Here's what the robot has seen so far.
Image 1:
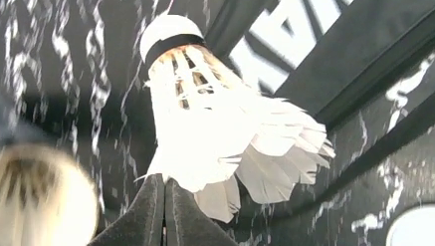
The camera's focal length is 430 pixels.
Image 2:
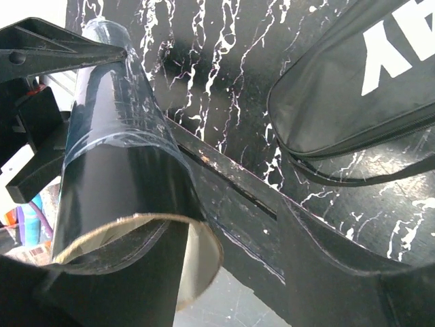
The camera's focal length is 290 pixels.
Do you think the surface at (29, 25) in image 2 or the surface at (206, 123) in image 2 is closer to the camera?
That's the surface at (29, 25) in image 2.

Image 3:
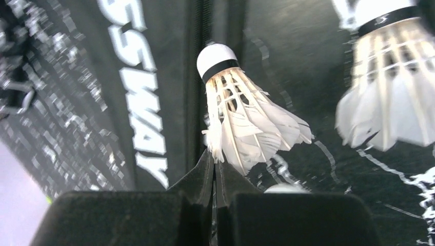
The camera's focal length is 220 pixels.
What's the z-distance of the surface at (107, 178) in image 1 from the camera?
It's about 461 millimeters away.

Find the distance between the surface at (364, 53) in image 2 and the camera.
The surface at (364, 53) in image 2 sits about 258 millimeters away.

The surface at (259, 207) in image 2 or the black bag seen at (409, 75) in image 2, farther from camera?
I think the surface at (259, 207) in image 2.

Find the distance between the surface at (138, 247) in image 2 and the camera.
86 millimeters, roughly.

